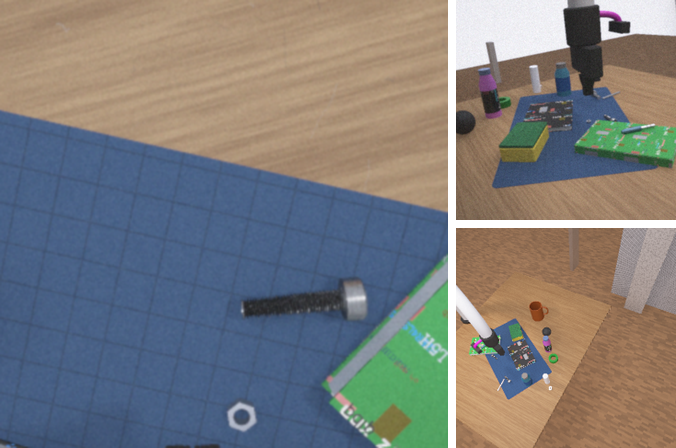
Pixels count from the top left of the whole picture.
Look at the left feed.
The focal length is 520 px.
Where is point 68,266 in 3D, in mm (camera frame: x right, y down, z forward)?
(-57, 16, 191)

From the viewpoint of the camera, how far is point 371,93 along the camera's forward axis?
7.27 inches

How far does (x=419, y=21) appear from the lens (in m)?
0.18

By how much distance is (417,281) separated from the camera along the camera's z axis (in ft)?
0.62

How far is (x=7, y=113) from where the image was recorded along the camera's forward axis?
0.19 m

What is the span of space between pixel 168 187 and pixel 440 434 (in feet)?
0.42

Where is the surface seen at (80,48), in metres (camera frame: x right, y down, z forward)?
(-0.051, -0.063, 0.185)

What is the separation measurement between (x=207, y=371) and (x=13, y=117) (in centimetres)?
11.7

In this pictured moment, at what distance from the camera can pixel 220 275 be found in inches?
7.49

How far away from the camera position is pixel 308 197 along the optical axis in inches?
7.38

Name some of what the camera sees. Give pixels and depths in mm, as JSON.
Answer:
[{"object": "nut", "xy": [242, 422], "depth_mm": 191}, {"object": "bolt", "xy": [326, 300], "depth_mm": 180}]

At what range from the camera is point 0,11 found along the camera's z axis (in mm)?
185

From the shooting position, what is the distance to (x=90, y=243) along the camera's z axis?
0.623ft
